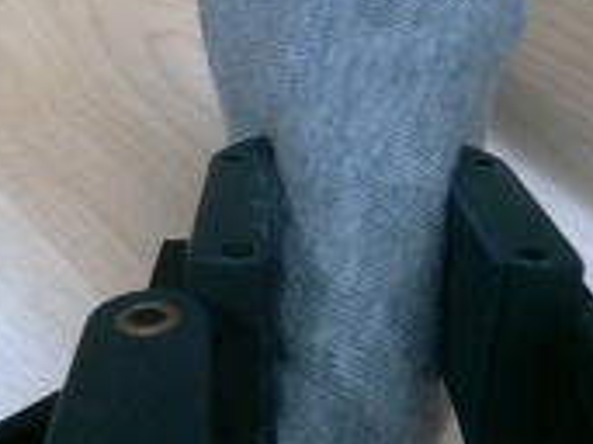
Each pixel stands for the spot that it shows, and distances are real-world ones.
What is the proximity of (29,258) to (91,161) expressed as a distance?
0.02 m

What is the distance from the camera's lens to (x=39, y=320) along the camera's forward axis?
14.8cm

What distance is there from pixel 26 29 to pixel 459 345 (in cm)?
12.5

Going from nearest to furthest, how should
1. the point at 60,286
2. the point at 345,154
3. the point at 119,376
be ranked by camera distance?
the point at 119,376
the point at 345,154
the point at 60,286

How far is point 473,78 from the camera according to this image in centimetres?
8.9

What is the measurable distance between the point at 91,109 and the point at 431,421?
102mm

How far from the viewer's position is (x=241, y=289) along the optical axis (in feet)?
0.24

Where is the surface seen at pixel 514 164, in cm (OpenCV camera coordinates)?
(4.5, -1.2, 15.4)

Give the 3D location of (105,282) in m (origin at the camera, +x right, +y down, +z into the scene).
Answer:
(-0.038, 0.012, 0.149)

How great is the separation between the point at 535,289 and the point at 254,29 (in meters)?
0.04

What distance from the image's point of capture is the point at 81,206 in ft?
0.50

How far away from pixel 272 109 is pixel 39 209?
81 mm

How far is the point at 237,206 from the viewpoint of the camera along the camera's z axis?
3.25 inches

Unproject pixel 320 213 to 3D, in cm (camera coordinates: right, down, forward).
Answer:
(0.3, -0.1, 8.6)

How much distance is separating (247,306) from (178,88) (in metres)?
0.10

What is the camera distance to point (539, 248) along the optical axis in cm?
7.5

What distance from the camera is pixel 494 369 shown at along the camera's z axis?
0.08 m

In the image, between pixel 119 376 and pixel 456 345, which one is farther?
pixel 456 345

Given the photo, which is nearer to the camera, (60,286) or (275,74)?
(275,74)

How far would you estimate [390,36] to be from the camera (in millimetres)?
84

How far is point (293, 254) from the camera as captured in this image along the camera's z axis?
3.43 inches

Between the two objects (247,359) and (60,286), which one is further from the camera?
(60,286)

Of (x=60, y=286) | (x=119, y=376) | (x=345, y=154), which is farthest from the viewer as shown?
(x=60, y=286)
